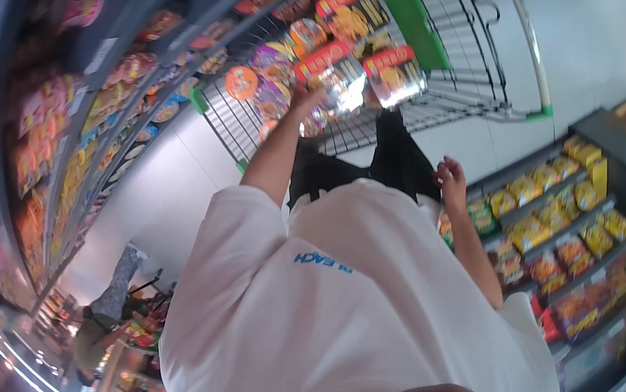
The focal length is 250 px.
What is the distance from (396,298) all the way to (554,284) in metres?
1.142

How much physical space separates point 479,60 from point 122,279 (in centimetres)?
253.3

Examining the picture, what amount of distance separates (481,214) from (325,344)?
145.3 cm

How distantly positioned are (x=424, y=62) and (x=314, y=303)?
27.83 inches

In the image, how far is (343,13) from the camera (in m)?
0.573

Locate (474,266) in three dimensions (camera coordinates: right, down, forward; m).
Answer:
(0.328, 0.145, 0.425)

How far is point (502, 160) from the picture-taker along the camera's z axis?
1262mm

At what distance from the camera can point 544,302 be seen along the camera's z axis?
0.672 m

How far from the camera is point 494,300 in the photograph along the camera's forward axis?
369 mm

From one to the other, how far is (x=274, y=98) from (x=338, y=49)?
26.2 centimetres

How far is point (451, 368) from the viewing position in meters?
0.167

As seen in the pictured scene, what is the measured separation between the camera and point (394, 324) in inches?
8.20

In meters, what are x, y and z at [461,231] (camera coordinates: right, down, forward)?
(0.327, 0.080, 0.484)

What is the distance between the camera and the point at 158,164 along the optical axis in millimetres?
1501

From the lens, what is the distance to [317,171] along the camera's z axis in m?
1.211

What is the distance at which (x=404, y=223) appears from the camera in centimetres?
37.9

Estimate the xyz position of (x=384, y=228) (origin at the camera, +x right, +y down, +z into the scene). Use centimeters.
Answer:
(10.5, 4.8, 36.2)

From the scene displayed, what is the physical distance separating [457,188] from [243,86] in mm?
687
